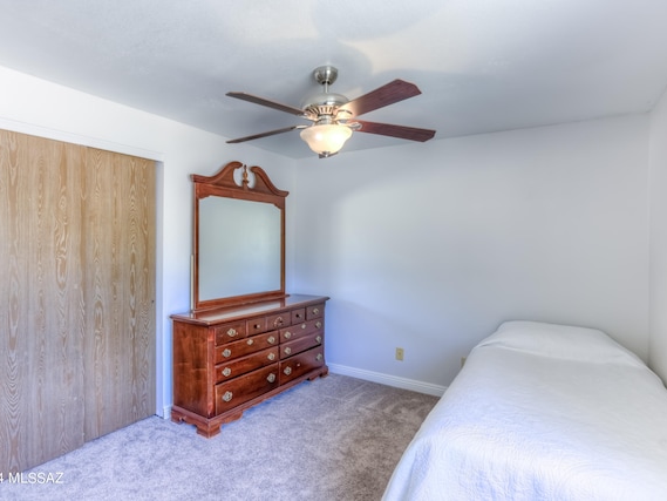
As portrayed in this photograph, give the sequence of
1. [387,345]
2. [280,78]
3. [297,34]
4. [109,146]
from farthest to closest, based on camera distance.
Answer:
[387,345] > [109,146] > [280,78] > [297,34]

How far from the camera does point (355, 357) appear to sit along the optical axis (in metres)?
3.69

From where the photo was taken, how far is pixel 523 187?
2.89 meters

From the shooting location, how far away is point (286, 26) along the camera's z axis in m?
1.57

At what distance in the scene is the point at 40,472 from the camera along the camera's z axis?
2.14 meters

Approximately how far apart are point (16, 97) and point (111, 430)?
220 centimetres

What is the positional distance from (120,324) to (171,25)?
6.60 ft

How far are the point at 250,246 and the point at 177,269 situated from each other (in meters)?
0.73

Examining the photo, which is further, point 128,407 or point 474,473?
point 128,407

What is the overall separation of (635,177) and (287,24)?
2554 millimetres

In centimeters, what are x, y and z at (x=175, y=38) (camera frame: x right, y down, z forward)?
(-73, -98, 168)

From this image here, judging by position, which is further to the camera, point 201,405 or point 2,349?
point 201,405

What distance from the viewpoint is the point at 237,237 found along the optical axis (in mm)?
3306

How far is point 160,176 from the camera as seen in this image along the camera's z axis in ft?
9.26

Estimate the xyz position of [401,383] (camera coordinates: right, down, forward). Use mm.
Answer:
(638, 1241, 3399)

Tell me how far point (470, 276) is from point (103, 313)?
9.26ft

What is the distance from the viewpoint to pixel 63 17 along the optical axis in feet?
5.05

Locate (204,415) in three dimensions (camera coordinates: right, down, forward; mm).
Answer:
(-902, 1157, 2553)

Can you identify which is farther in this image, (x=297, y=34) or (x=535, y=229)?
(x=535, y=229)

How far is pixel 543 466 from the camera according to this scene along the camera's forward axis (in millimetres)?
1141

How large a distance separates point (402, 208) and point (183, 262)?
6.49 ft

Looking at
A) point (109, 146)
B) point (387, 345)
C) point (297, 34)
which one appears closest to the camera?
point (297, 34)

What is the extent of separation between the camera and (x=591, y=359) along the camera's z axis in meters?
2.14
